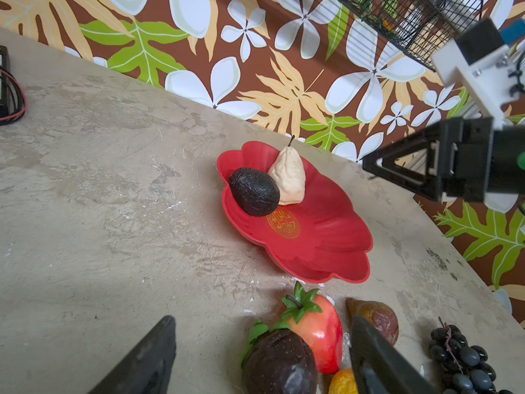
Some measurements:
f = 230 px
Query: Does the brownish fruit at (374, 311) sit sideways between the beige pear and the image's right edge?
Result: yes
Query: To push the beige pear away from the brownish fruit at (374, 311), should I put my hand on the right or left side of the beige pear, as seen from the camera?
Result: right
